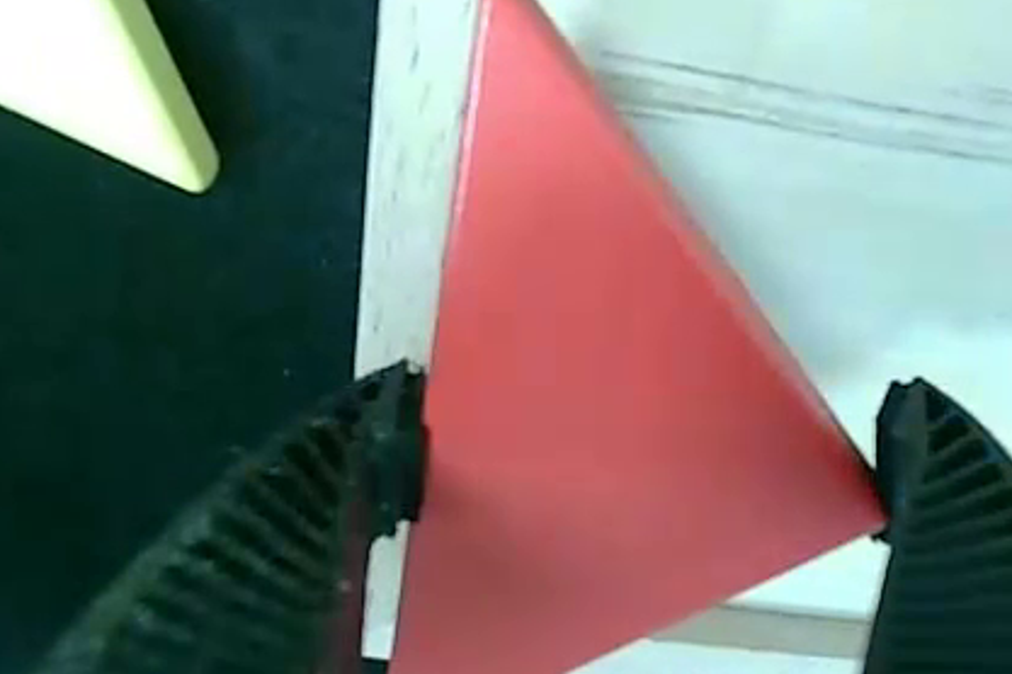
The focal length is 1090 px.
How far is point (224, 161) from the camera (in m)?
0.126
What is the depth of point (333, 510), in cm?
10.5
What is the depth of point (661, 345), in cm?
11.4
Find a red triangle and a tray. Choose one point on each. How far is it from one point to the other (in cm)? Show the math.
Red triangle: pixel (581, 418), depth ~ 11.8 cm
Tray: pixel (993, 52), depth ~ 11.9 cm
Offset across the image ~ 6.0 cm
Depth offset = 11.9 - 11.8 = 0.1 cm
Total distance = sqrt(offset across the image**2 + depth offset**2) = sqrt(6.0**2 + 0.1**2) = 6.0 cm
